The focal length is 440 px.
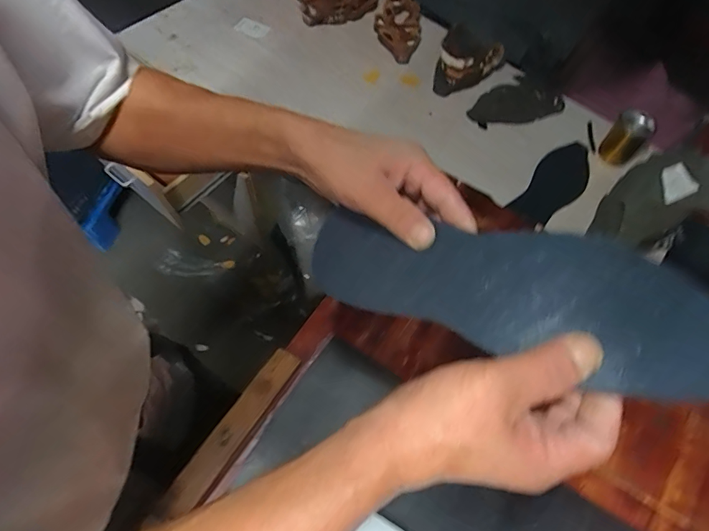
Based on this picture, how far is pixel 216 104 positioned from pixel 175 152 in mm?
56

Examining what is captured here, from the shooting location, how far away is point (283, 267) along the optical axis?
59.83 inches

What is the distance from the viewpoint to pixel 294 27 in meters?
1.063

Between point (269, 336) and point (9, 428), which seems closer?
point (9, 428)

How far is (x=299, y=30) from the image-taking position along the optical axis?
3.459 ft

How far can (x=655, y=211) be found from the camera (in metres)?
0.660

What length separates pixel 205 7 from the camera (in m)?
1.057

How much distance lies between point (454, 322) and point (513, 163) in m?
0.691

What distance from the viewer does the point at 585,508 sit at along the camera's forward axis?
1.479 ft

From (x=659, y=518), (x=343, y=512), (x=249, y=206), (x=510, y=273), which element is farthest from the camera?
(x=249, y=206)

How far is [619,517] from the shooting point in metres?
0.447

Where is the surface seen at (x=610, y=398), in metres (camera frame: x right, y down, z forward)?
(0.142, 0.074, 0.230)

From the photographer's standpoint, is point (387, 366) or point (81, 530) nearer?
point (81, 530)

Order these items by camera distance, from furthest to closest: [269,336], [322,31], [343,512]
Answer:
[269,336]
[322,31]
[343,512]

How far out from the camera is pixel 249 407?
484 mm

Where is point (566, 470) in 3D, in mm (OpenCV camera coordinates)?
(111, 107, 219)

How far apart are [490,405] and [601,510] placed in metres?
0.363

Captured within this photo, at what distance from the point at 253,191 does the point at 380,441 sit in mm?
1001

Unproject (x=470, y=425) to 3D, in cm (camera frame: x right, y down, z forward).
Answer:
(5.9, 8.1, 21.6)

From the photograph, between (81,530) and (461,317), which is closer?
(461,317)

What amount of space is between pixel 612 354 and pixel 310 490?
182mm

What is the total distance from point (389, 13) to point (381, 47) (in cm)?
11.1

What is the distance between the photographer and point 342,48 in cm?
101.2
